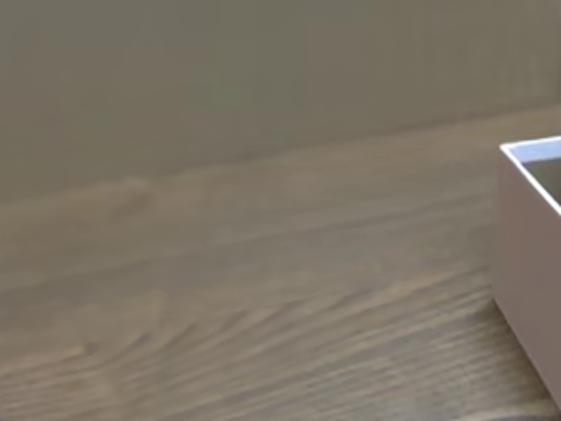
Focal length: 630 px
Where along the depth axis is pixel [141, 160], counting from the camera in centimetres? Digits only. 60.5
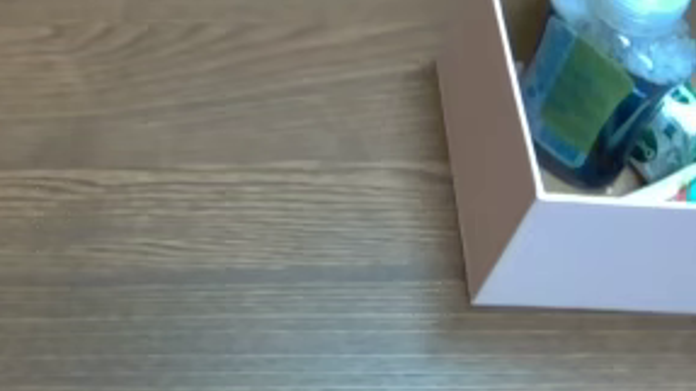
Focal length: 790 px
Where along the depth axis is pixel [93, 183], counting from the camera in centimetres? Digits only. 44.3
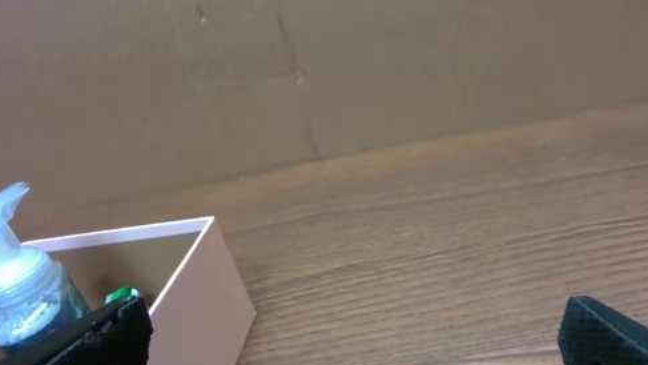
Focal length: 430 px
Where along the depth axis is pixel [206, 255], counting from the camera in centimetres? Digits only. 32.3
